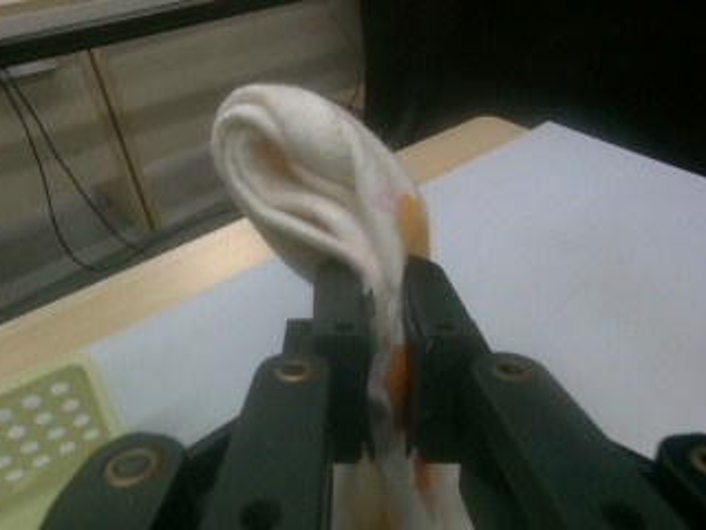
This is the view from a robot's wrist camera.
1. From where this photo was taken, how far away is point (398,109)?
Approximately 1596 mm.
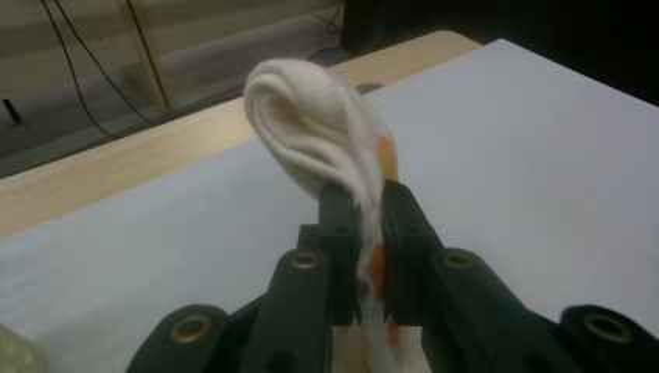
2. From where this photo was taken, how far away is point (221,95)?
Approximately 1476 mm.
